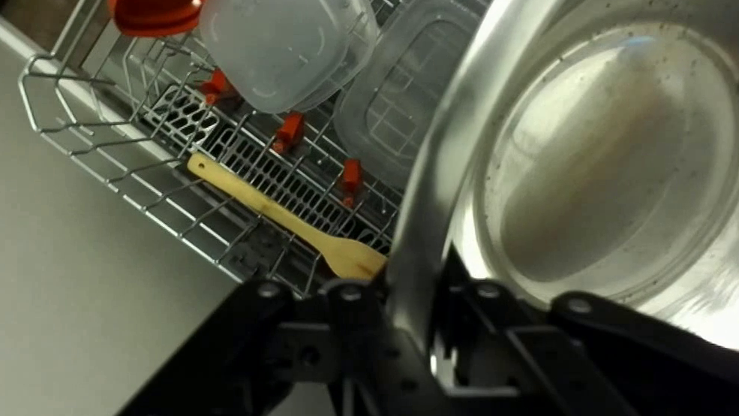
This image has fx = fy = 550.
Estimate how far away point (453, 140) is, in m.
0.124
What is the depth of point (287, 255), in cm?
63.2
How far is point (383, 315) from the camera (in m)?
0.116
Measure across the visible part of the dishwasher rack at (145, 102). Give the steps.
True span ≈ 38.7 cm
Opposite edges: (64, 29), (360, 240)
Span in the image = √((360 - 64)² + (240 - 29)²) = 364 px
